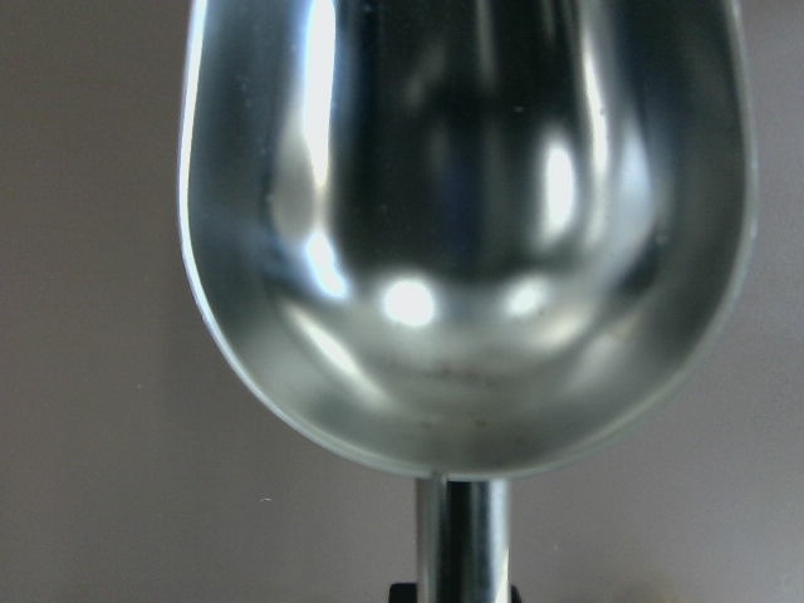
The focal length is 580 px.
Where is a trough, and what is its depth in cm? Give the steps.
Pixel: (466, 228)
Opposite edges: (196, 301), (730, 301)
Size in the image = 730 - 196 = 534 px
Real size ~ 10.5 cm
Depth = focal length * real size / size in the image = 580 * 10.5 / 534 = 11.4 cm
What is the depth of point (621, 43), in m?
0.111
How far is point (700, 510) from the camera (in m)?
0.398
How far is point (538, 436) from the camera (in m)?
0.103
